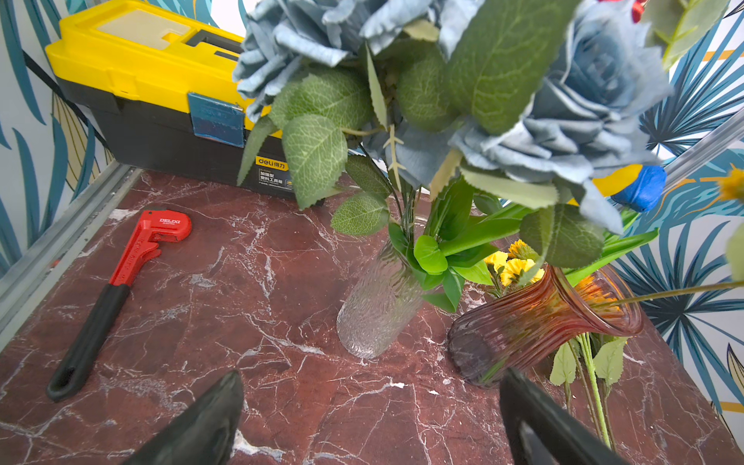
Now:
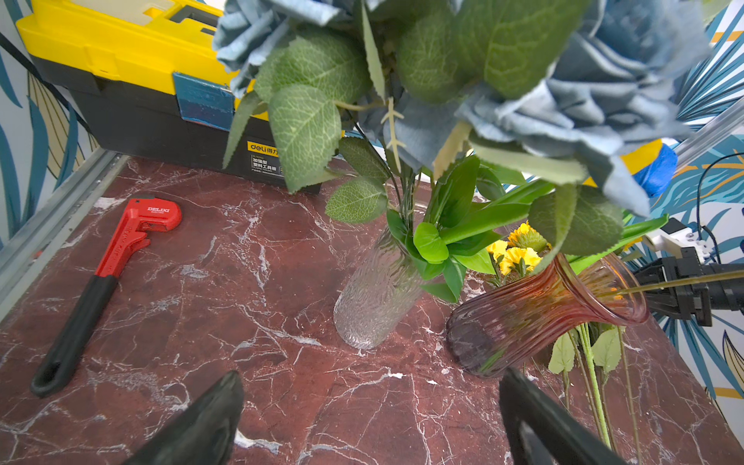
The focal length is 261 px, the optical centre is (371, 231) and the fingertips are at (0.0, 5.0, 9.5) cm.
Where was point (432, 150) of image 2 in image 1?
[430, 170]
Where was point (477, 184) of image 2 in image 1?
[474, 199]
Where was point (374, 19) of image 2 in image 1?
[377, 59]
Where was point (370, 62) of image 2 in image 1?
[373, 97]
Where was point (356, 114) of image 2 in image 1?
[361, 137]
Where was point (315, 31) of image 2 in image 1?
[325, 69]
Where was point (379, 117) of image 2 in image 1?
[381, 140]
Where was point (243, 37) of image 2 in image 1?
[261, 71]
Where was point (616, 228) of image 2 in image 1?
[597, 243]
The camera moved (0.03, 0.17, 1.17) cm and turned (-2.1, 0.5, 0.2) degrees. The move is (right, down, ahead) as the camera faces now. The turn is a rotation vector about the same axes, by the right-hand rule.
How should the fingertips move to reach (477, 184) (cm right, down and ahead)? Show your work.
Same point in image 1: (474, 199)
Lens distortion: small
Without the rotation = (474, 199) rotated by (2.1, -0.5, -0.2) degrees = (472, 189)
Shift in x = 472 - 477 = -5 px, too small to triangulate
Depth ~ 21.1 cm
Right of the camera ~ 8.6 cm
Down from the camera ~ -3.6 cm
From the fingertips = (right, down, depth) - fingertips = (8.6, -3.6, 21.1) - (0.0, 5.0, 9.5) = (8.6, -8.6, 11.6) cm
Would the fingertips close on that exact spot? no
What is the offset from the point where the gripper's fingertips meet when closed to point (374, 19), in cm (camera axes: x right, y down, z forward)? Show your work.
Same point in image 1: (377, 59)
Lens distortion: small
Without the rotation = (377, 59) rotated by (2.1, -0.5, -0.2) degrees = (374, 45)
Shift in y = 45 - 19 = 26 px
Pixels from centre = 45 - 231 = -186 px
Depth = (focal length * move down - pixels from centre * move ahead) / shift = (261 * 0.17 - (-186) * 1.17) / 26 = (44.37 - (-217.62)) / 26 = 261.99 / 26 = 10.1 cm
Right of the camera ~ 0.1 cm
Down from the camera ~ -7.7 cm
From the fingertips = (right, down, depth) - fingertips = (0.1, -7.7, 10.1) - (0.0, 5.0, 9.5) = (0.1, -12.7, 0.6) cm
Would the fingertips close on that exact spot? no
